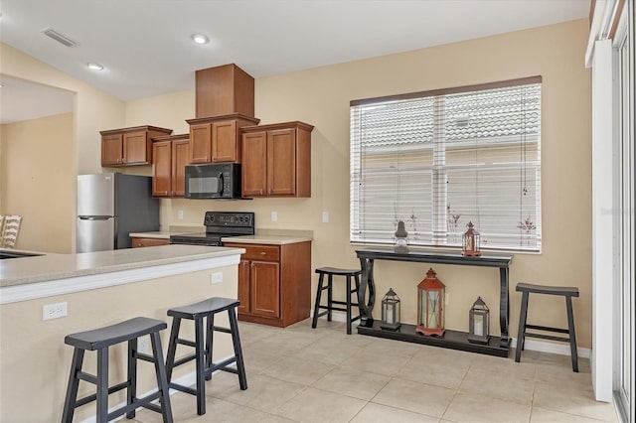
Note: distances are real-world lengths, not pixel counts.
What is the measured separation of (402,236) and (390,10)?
81.8 inches

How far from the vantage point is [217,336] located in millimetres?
3221

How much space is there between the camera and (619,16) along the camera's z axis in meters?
2.37

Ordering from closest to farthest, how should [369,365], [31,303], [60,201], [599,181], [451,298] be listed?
[31,303] → [599,181] → [369,365] → [451,298] → [60,201]

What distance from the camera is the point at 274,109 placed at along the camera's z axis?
521 centimetres

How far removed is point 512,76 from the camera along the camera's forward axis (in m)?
3.88

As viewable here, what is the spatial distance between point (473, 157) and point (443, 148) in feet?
1.00

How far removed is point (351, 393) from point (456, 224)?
203cm

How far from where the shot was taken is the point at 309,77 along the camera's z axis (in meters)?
4.98

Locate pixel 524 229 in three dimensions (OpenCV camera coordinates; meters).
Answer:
(1.85, 0.16, 3.82)

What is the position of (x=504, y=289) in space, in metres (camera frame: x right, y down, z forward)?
(1.58, 0.66, 3.60)

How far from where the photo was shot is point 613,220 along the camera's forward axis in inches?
106

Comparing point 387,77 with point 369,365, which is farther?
point 387,77

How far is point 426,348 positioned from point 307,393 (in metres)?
1.41

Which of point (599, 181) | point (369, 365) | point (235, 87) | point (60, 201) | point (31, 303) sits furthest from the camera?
point (60, 201)

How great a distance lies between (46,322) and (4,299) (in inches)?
9.8

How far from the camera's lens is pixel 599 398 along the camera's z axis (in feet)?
9.02

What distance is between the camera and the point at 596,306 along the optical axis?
2756 millimetres

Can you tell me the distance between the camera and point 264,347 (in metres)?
3.84

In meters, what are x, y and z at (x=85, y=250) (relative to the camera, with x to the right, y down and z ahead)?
(-3.11, 0.53, 5.71)

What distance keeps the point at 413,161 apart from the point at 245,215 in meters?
2.19

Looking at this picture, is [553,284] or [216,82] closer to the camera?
[553,284]

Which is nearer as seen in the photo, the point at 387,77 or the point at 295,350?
the point at 295,350
